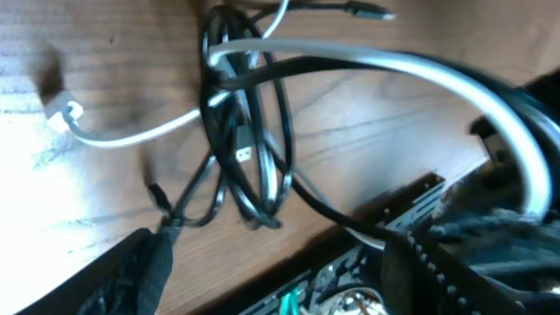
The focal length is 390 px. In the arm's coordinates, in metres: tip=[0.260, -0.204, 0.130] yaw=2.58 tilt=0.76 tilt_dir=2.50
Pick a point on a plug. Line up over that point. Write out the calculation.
Plug: at (61, 102)
Where the gripper would land: (71, 76)
Gap right in the picture ≈ -0.008 m
Gap up in the picture ≈ -0.012 m
Picture right, in the arm's axes = (cos(yaw), sin(yaw)) = (cos(2.58), sin(2.58)) = (-0.846, 0.533)
Picture up, in the arm's axes = (-sin(yaw), cos(yaw)) = (-0.533, -0.846)
Move = gap right × picture right + gap up × picture up = -0.008 × (-0.846, 0.533) + (-0.012) × (-0.533, -0.846) = (0.013, 0.006) m
Goal = tip + move = (0.260, -0.204) + (0.013, 0.006) = (0.273, -0.198) m
Length of the move = √(0.013² + 0.006²) = 0.014 m
Lined up already (within 0.02 m)? 0.014 < 0.02, so yes
